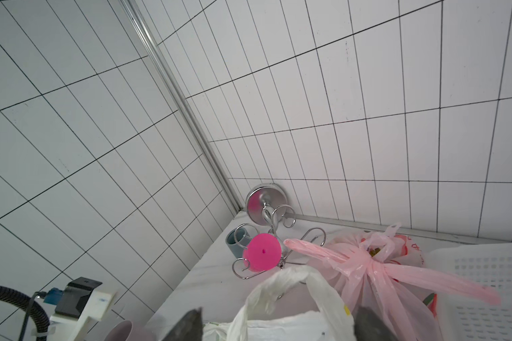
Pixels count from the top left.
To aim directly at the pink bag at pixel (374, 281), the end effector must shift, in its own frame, down.
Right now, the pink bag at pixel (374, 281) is 11.2 in from the gripper tips.
